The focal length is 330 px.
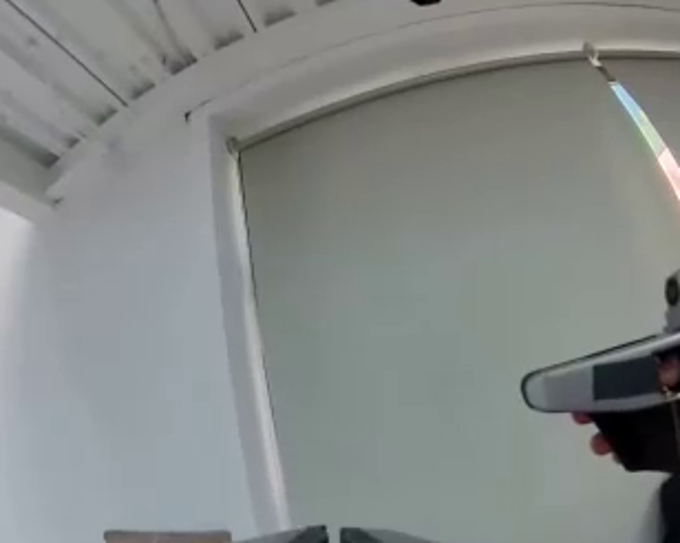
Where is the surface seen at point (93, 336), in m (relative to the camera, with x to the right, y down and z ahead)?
(-1.006, 0.215, 1.163)

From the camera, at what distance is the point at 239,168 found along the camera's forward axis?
5.098 feet

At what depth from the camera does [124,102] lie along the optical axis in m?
1.529

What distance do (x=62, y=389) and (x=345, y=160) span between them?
5.083ft

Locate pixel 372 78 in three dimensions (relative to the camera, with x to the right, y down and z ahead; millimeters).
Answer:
(143, -886, 1503)

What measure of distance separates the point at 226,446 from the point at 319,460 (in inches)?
11.91

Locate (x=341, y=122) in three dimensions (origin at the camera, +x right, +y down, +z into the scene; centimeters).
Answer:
(0.6, -67.1, 151.4)

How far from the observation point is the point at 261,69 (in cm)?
145.7

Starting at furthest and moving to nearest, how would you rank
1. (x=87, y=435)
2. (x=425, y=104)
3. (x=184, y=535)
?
(x=425, y=104) > (x=87, y=435) > (x=184, y=535)

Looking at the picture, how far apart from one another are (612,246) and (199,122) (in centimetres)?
171.7

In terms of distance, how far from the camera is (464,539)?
742mm

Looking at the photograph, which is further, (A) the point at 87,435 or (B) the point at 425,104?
(B) the point at 425,104

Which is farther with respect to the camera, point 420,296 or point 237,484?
point 420,296

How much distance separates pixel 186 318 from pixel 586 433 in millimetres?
1337

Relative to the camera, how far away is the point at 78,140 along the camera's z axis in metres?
1.595

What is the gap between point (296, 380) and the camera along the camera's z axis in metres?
1.070

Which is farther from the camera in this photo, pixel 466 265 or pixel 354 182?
pixel 354 182

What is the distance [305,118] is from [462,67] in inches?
29.37

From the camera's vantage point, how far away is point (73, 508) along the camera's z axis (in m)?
0.893

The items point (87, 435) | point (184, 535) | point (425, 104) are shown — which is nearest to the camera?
point (184, 535)

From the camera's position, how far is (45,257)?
1491mm

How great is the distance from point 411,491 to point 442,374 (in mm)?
377

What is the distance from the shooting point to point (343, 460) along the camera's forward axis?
0.923m
